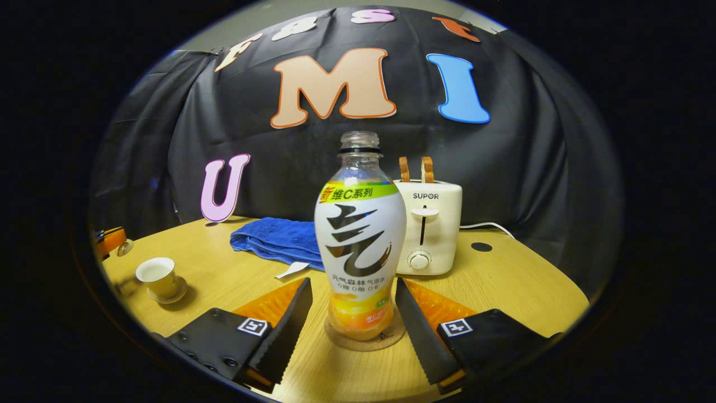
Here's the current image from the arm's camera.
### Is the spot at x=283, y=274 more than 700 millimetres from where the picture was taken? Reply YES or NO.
NO

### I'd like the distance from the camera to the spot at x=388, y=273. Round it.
around 11 centimetres

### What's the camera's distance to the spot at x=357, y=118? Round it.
around 44 centimetres

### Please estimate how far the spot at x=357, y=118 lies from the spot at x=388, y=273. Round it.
around 47 centimetres

